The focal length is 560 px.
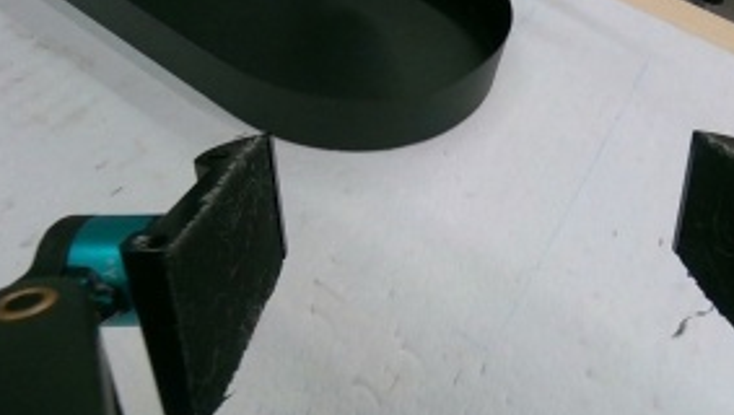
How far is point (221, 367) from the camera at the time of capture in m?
0.09

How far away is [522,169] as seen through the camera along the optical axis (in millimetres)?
242

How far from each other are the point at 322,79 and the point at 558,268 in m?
0.14

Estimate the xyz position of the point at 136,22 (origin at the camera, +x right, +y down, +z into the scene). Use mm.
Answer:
(-98, -80, 253)

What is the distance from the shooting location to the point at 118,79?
0.26m

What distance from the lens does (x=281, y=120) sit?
0.770ft

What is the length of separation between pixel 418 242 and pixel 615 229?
0.09 m

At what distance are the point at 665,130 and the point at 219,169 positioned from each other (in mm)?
244

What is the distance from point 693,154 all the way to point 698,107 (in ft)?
0.70

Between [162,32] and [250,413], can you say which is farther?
[162,32]

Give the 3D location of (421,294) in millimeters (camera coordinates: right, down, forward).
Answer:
(20, 31, 202)

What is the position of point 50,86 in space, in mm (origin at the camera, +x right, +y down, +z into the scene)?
(-132, -51, 253)

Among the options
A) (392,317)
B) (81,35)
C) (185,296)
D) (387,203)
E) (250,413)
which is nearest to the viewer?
(185,296)

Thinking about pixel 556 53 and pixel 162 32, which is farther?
pixel 556 53

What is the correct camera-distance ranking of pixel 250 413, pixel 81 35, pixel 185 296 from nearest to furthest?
1. pixel 185 296
2. pixel 250 413
3. pixel 81 35

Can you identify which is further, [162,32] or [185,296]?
[162,32]

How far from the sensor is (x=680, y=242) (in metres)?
0.11

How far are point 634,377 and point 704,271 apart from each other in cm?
10.3

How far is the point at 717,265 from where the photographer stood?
9.5 cm

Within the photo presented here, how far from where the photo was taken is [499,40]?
265mm

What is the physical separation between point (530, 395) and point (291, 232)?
4.04 inches

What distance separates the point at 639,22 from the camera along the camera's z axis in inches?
12.73

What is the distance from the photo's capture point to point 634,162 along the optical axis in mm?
250
